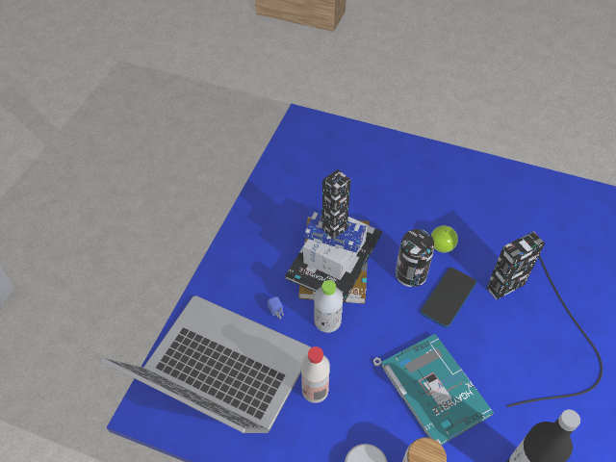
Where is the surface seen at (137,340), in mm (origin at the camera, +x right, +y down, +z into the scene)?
(-648, 415, 2487)

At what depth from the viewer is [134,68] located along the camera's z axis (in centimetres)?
343.4

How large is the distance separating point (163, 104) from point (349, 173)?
1767 millimetres

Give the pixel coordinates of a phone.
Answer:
(449, 297)

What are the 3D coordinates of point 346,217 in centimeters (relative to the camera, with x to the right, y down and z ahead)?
(8.7, -3.1, 146.8)

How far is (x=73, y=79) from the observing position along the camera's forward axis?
133.32 inches

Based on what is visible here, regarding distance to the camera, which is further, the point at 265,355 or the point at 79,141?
the point at 79,141

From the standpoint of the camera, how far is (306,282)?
1.537 m

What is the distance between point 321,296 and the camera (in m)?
1.411

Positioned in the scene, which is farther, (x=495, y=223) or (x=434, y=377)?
(x=495, y=223)

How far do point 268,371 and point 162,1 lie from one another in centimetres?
297.0

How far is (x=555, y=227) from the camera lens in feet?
5.493

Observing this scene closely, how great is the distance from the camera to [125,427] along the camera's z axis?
1368 millimetres

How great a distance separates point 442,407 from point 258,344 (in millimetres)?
420

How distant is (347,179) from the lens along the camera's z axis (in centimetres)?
137.0

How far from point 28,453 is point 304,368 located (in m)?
1.412

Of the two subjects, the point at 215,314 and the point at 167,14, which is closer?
the point at 215,314

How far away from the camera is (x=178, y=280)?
104.19 inches
